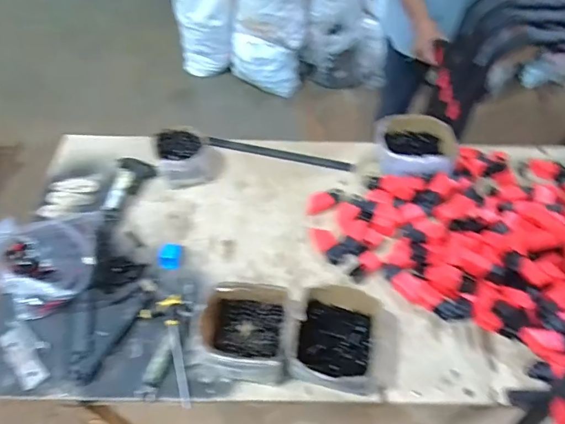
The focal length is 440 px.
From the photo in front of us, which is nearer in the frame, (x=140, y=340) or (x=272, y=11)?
(x=140, y=340)

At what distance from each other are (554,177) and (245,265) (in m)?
0.79

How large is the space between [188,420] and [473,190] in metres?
1.01

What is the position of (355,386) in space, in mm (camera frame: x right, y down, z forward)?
(114, 272, 682)

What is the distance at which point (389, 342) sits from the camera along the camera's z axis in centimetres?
75.7

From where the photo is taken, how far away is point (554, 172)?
1.07 meters

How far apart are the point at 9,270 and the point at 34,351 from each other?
0.521 feet

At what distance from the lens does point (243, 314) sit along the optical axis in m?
0.81

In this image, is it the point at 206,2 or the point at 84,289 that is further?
the point at 206,2

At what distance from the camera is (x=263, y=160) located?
1080 mm

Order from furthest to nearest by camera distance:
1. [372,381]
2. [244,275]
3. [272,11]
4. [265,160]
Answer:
[272,11] > [265,160] > [244,275] > [372,381]

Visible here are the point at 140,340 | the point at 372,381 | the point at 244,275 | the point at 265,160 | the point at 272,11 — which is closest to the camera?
the point at 372,381

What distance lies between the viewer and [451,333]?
2.609 ft

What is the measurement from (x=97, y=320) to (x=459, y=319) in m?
0.66

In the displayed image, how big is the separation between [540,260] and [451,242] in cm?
18.2

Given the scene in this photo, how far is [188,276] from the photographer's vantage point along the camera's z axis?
847 millimetres

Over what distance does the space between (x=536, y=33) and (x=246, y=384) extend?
1.00 m

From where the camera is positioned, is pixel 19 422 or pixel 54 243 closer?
pixel 54 243

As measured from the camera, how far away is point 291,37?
2.70 metres

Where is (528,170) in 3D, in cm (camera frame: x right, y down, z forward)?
(63.0, -10.6, 112.0)

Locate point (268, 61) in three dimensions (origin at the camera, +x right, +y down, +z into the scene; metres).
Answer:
(-0.088, -0.953, 2.770)

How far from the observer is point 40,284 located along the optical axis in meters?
0.77

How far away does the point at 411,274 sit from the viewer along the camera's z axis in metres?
0.83
